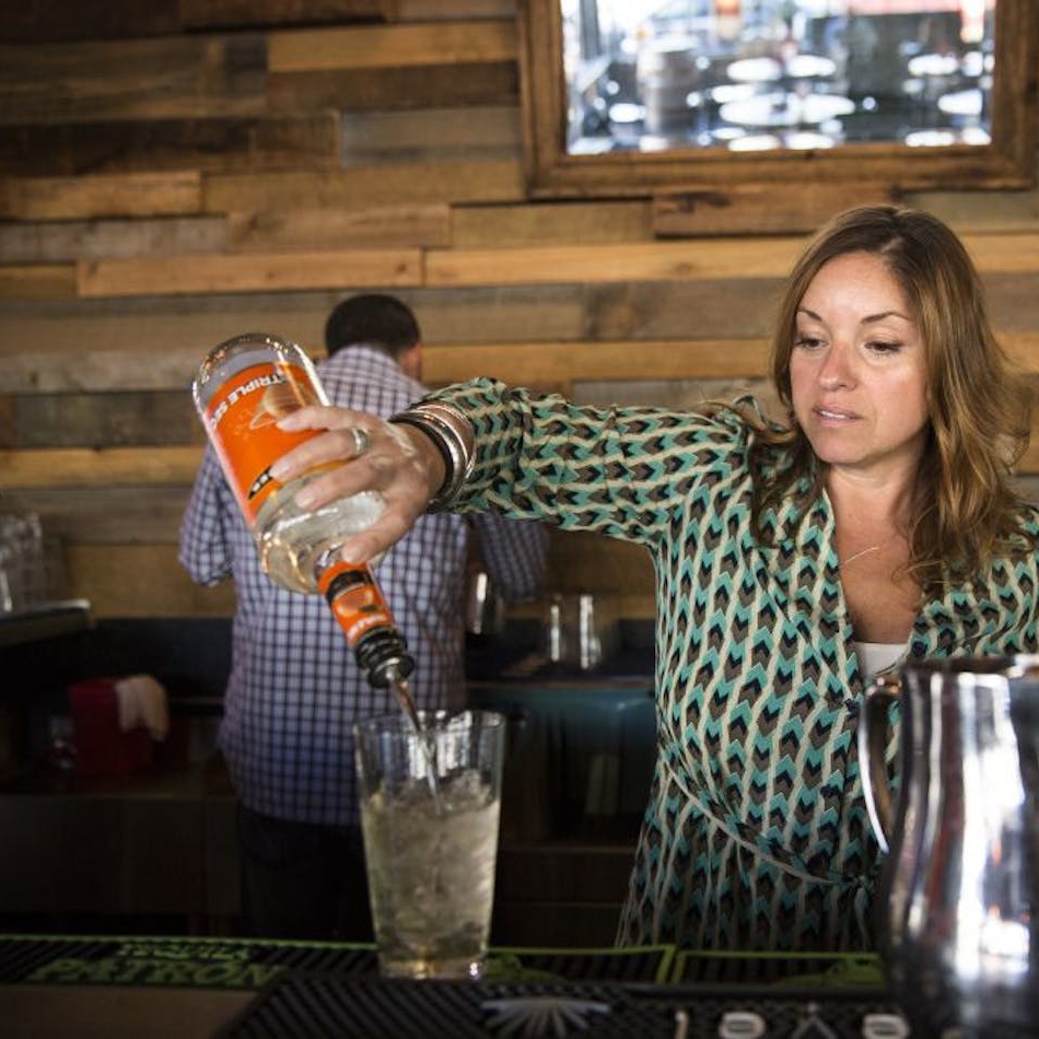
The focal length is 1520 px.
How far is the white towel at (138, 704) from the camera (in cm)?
327.7
